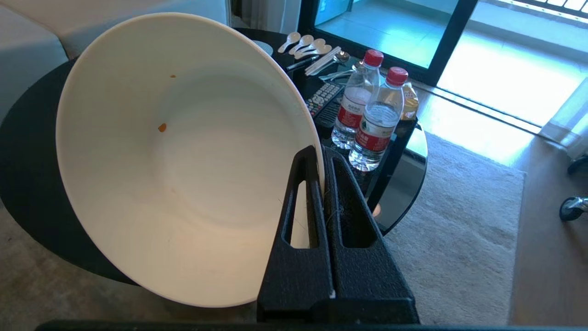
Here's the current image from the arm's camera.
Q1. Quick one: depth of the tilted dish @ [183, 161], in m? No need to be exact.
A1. approx. 0.18 m

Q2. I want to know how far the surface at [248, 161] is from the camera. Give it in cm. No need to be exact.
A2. approx. 17 cm

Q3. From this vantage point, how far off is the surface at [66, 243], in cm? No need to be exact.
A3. approx. 43 cm

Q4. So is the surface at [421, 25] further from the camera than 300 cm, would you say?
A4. no

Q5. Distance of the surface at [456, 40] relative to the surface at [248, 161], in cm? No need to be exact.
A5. approx. 188 cm

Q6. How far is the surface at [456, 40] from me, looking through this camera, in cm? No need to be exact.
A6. approx. 164 cm

